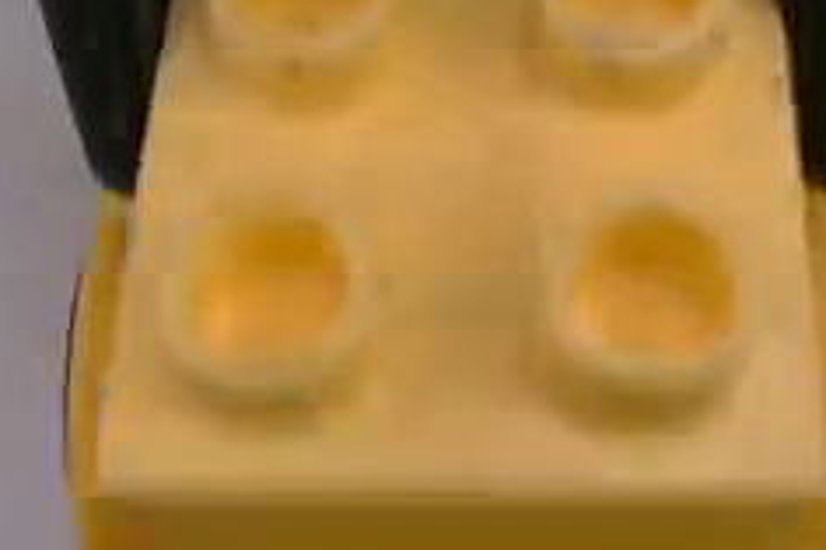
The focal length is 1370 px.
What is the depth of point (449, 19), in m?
0.072
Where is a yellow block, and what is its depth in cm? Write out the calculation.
Location: (470, 310)
Edges: (136, 225), (804, 211)
Span in the image = sqrt((804 - 136)^2 + (225 - 211)^2) = 668 px
Actual span ≈ 3.3 cm
Distance = focal length * actual span / span in the image = 1370 * 3.3 / 668 = 6.8 cm
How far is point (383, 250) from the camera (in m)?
0.068
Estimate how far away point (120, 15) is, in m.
0.071
